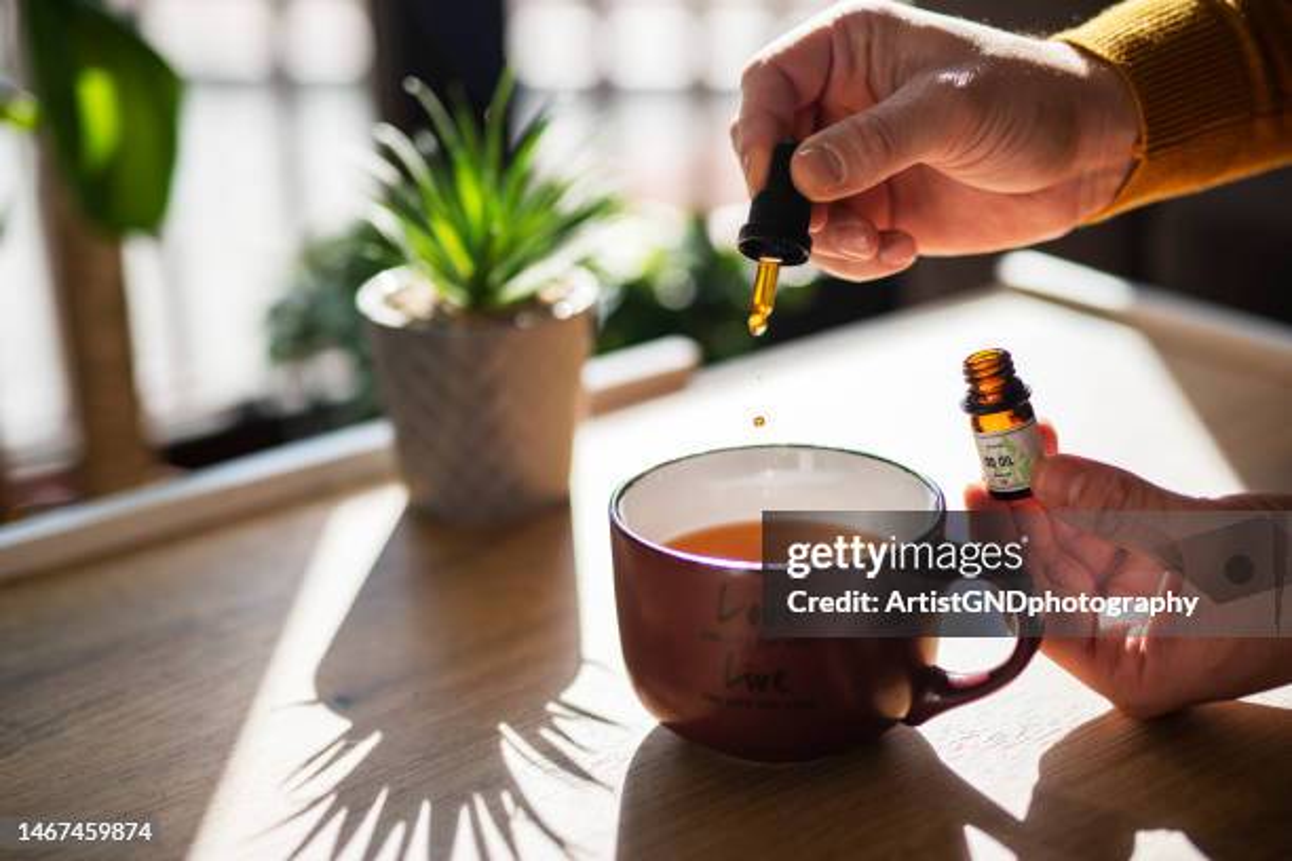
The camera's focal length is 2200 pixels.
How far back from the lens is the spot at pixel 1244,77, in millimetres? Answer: 968mm
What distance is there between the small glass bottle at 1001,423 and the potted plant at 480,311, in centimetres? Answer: 30cm
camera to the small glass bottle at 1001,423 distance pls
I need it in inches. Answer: 30in
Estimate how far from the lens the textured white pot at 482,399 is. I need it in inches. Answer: 38in
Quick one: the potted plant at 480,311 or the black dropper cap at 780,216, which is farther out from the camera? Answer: the potted plant
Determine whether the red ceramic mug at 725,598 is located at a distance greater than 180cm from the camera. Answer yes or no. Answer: no
